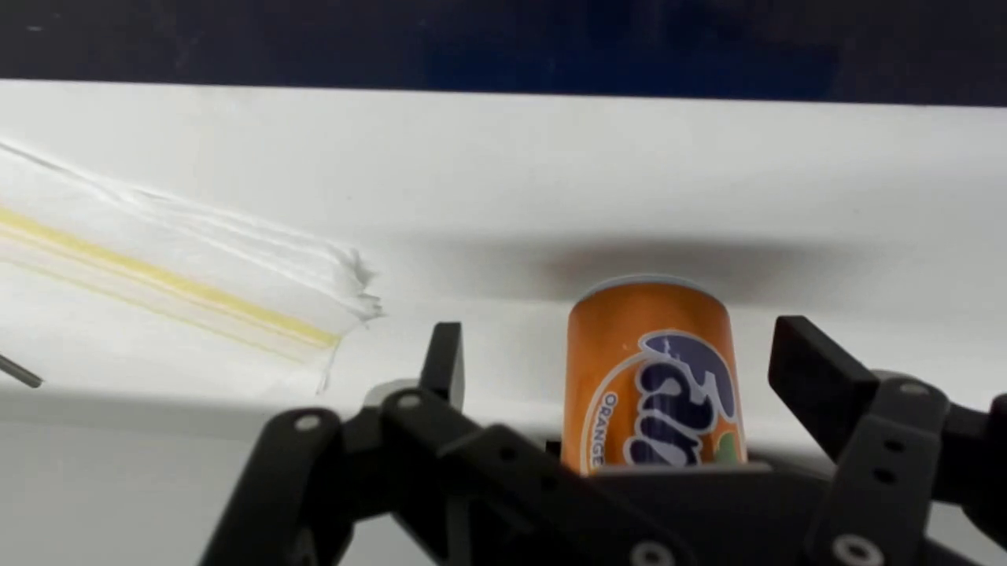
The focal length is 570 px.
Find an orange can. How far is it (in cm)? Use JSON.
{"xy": [651, 407], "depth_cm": 16.5}
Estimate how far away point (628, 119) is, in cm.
13.6
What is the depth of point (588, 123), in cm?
13.8
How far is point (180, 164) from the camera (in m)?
0.164
